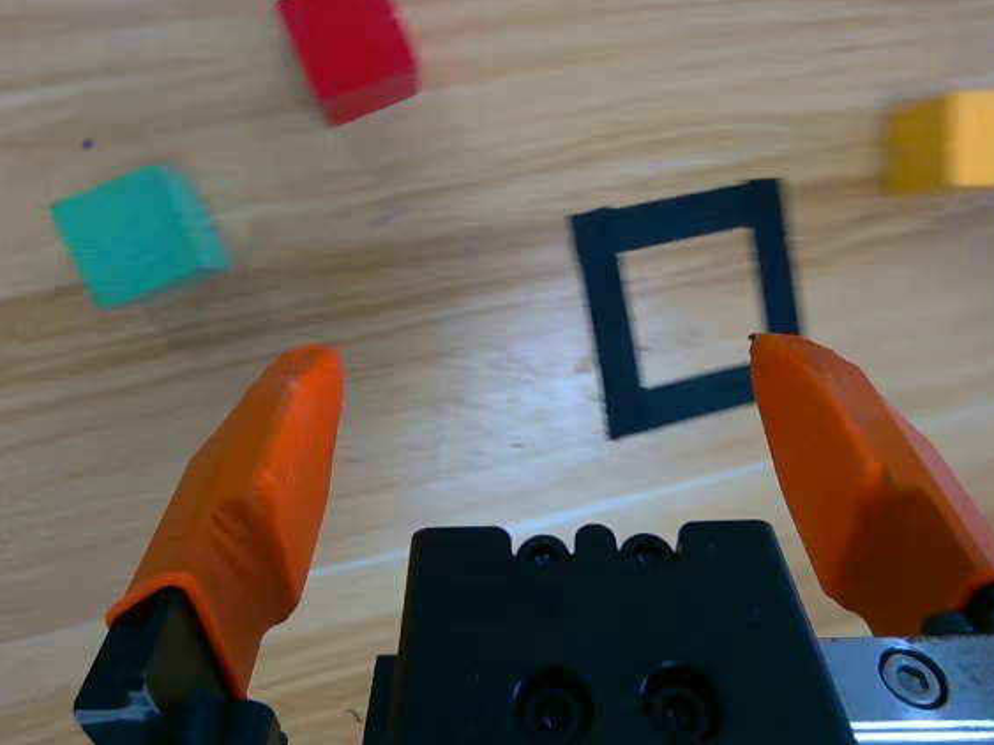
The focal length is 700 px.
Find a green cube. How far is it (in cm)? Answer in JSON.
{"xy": [140, 237], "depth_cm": 24.4}
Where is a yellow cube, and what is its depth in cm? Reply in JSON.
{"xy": [963, 140], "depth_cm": 28.6}
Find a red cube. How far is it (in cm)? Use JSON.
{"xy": [343, 25], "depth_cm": 24.7}
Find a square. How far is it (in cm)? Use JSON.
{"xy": [606, 233], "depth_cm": 30.9}
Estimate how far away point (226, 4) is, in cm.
27.9
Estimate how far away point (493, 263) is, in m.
0.303
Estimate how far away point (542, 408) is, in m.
0.311
